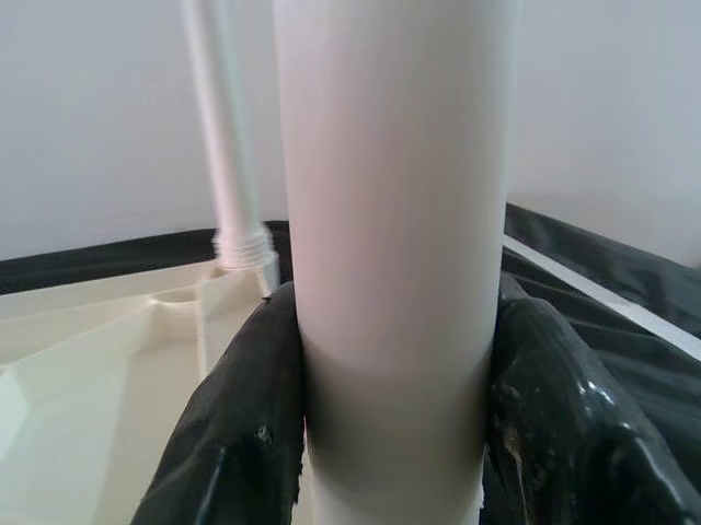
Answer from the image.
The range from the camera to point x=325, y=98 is 6.1 cm.
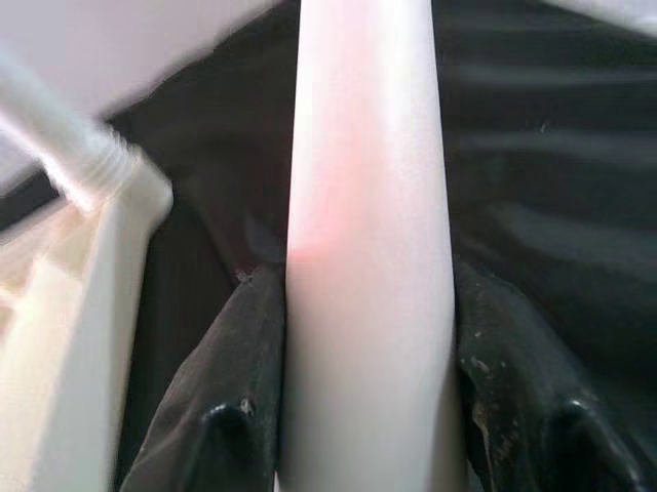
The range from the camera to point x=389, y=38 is 8.9 cm.
